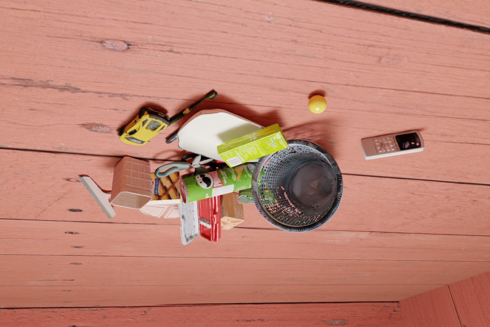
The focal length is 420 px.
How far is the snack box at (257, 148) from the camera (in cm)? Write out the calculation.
Edge pixels: (220, 157), (283, 134)
True span across the line of sight ≈ 15.9 cm
Span in the image = √((283 - 220)² + (157 - 134)²) = 67 px
Depth = focal length × true span / span in the image = 420 × 15.9 / 67 = 99.7 cm
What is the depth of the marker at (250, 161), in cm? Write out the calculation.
Edge pixels: (217, 162), (259, 160)
True span across the line of sight ≈ 11.4 cm
Span in the image = √((259 - 217)² + (162 - 160)²) = 42 px
Depth = focal length × true span / span in the image = 420 × 11.4 / 42 = 114.0 cm
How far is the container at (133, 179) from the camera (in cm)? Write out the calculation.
Edge pixels: (130, 156), (130, 208)
True span across the line of sight ≈ 13.8 cm
Span in the image = 208 - 156 = 52 px
Depth = focal length × true span / span in the image = 420 × 13.8 / 52 = 111.5 cm
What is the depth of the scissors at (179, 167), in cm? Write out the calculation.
Edge pixels: (155, 175), (213, 159)
True span across the line of sight ≈ 16.1 cm
Span in the image = √((213 - 155)² + (175 - 159)²) = 60 px
Depth = focal length × true span / span in the image = 420 × 16.1 / 60 = 112.7 cm
